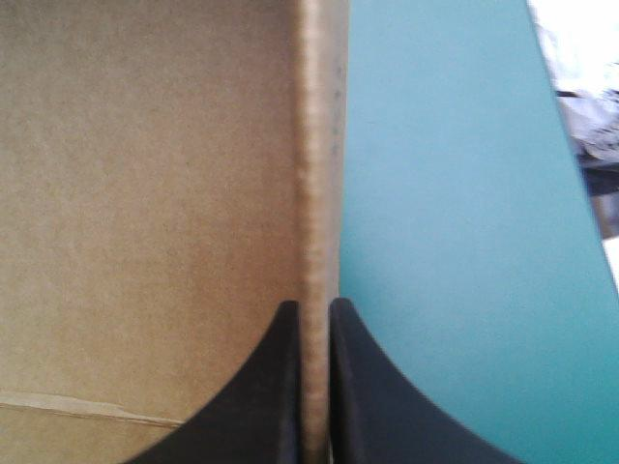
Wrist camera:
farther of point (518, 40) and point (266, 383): point (518, 40)
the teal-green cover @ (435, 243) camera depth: 30.2cm
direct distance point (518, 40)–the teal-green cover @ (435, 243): 14.4cm
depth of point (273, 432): 6.6cm
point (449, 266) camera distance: 30.0cm
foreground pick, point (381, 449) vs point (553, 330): point (381, 449)
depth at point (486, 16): 31.6cm
